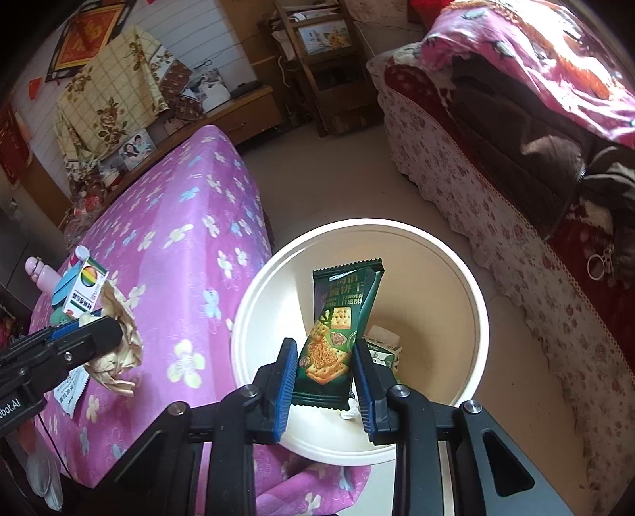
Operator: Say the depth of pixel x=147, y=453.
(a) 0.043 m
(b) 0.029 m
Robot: a
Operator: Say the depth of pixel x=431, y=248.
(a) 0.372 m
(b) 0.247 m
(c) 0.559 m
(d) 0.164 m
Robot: b
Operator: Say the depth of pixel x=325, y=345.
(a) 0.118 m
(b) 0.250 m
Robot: a
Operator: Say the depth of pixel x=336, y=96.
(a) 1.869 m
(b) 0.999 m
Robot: b
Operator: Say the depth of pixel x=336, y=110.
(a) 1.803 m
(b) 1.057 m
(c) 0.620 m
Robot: b
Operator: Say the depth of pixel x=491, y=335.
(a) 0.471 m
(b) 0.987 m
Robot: a
